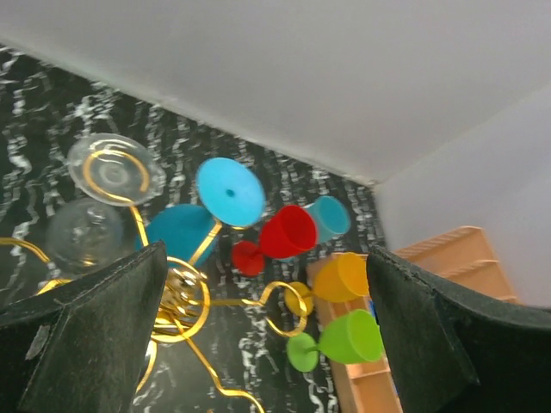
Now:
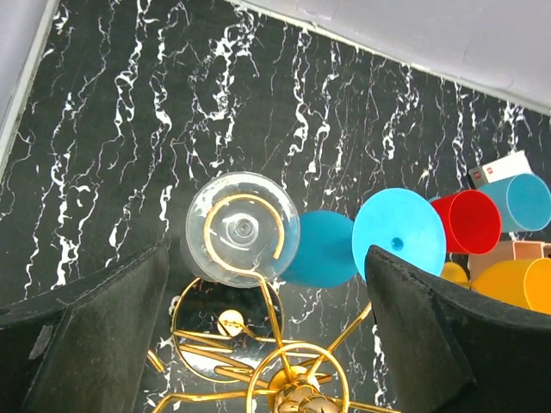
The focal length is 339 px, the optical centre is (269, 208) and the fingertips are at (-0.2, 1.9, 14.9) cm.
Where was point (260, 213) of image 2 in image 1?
[128, 164]
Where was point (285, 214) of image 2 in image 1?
[147, 165]
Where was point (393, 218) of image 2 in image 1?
[224, 176]
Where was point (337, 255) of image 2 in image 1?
[193, 223]
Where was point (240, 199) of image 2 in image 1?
[113, 153]
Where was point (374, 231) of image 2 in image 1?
[211, 184]
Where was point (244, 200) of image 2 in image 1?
[116, 154]
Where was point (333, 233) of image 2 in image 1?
[188, 210]
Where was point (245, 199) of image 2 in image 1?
[117, 153]
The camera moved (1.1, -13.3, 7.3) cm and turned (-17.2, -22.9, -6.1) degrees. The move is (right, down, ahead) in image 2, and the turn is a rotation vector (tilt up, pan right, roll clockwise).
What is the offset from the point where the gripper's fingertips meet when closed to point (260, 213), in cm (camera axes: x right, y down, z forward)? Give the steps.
Same point in image 1: (128, 164)
Lens distortion: small
Corrected for the turn = (128, 164) rotated by (17.2, 22.9, 6.1) degrees = (277, 52)
Parallax in y = 52 - 213 = -161 px
Pixels from centre = 52 - 208 = -156 px
Depth = (focal length * move down - pixels from centre * move ahead) / parallax = (339 * (-13.3) - (-156) * 7.3) / (-161) = (-4508.7 - (-1138.8)) / (-161) = -3369.9 / (-161) = 20.9 cm
Right of the camera = (x - centre x) * depth / focal length = (260 - 269) * 20.9 / 339 = -0.6 cm
Down from the camera = (y - centre y) * depth / focal length = (213 - 208) * 20.9 / 339 = 0.3 cm
Offset = (right, down, depth) - fingertips = (-0.6, 0.3, 20.9) - (-0.2, 1.9, 14.9) = (-0.4, -1.6, 6.0) cm
Is that point where the fingertips would close? no
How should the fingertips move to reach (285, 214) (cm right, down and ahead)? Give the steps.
Same point in image 1: (147, 165)
Lens distortion: small
Corrected for the turn = (147, 165) rotated by (17.2, 22.9, 6.1) degrees = (295, 53)
Parallax in y = 53 - 214 = -161 px
Pixels from centre = 53 - 208 = -155 px
Depth = (focal length * move down - pixels from centre * move ahead) / parallax = (339 * (-13.3) - (-155) * 7.3) / (-161) = (-4508.7 - (-1131.5)) / (-161) = -3377.2 / (-161) = 21.0 cm
Right of the camera = (x - centre x) * depth / focal length = (285 - 269) * 21.0 / 339 = 1.0 cm
Down from the camera = (y - centre y) * depth / focal length = (214 - 208) * 21.0 / 339 = 0.4 cm
Offset = (right, down, depth) - fingertips = (1.0, 0.4, 21.0) - (-0.2, 1.9, 14.9) = (1.2, -1.5, 6.1) cm
Is that point where the fingertips would close? no
